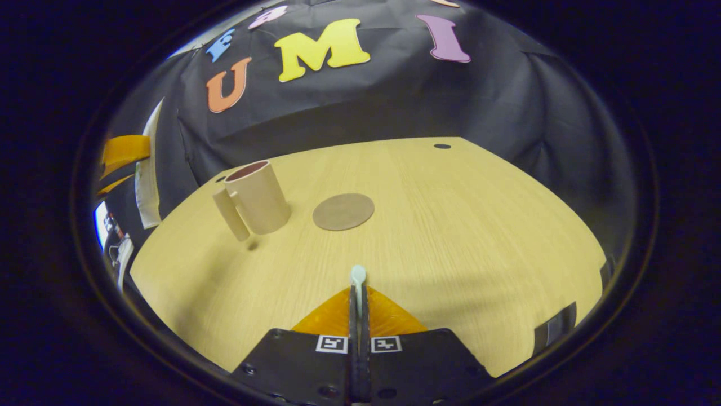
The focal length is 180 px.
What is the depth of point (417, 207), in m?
0.252
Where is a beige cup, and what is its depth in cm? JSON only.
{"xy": [259, 197], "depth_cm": 21.2}
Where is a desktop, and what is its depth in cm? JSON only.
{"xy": [479, 225], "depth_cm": 19.7}
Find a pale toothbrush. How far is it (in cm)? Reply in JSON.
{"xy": [358, 276], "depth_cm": 15.3}
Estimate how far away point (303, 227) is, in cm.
24.8
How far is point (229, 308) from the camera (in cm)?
12.9
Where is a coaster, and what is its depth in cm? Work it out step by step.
Position in the image: (343, 211)
Opposite edges: (312, 218), (374, 205)
Span in the image = √((374 − 312)² + (218 − 205)²) = 63 px
Real span ≈ 9.4 cm
Distance from the camera = focal length × real span / span in the image = 180 × 9.4 / 63 = 26.9 cm
